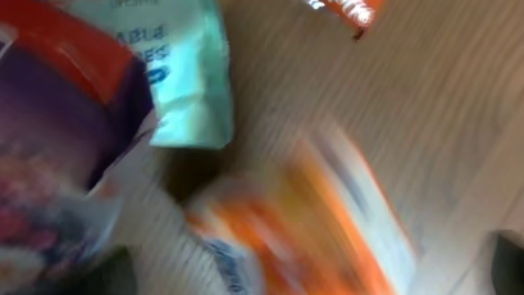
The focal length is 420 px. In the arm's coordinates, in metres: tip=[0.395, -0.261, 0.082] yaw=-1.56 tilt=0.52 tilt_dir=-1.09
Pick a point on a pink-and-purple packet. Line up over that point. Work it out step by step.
Pink-and-purple packet: at (26, 104)
Going straight down, the gripper lands at: (204, 165)
Gap right in the picture ≈ -0.049 m
Gap up in the picture ≈ 0.043 m
Picture right, in the arm's axes = (cos(yaw), sin(yaw)) = (cos(-1.56), sin(-1.56)) = (0.011, -1.000)
Picture up, in the arm's axes = (-sin(yaw), cos(yaw)) = (1.000, 0.011)
Move = gap right × picture right + gap up × picture up = -0.049 × (0.011, -1.000) + 0.043 × (1.000, 0.011) = (0.042, 0.049) m
Goal = tip + move = (0.395, -0.261) + (0.042, 0.049) = (0.437, -0.212) m
Length of the move = √(0.042² + 0.049²) = 0.065 m
Lined up before moving (within 0.02 m)? 0.065 ≥ 0.02, so no
